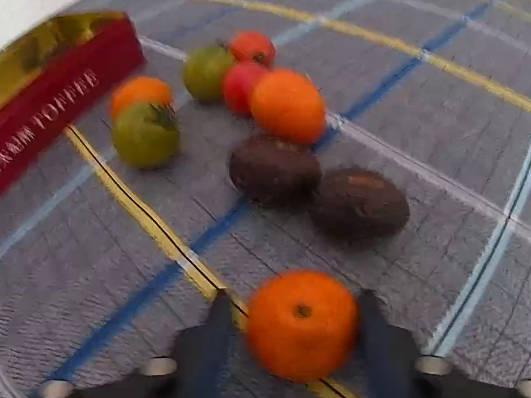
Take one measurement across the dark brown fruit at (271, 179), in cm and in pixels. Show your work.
Real span ~ 2.8 cm
Endpoints: (264, 204), (283, 140)
Span in the image = sqrt((283 - 264)**2 + (204 - 140)**2) = 67 px
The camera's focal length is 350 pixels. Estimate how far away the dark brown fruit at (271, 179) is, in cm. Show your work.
Depth = focal length * real span / span in the image = 350 * 2.8 / 67 = 14.6 cm
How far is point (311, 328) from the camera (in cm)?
9.9
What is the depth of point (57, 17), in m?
0.29
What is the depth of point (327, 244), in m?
0.15
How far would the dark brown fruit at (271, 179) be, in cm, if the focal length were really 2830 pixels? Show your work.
Depth = focal length * real span / span in the image = 2830 * 2.8 / 67 = 118.3 cm
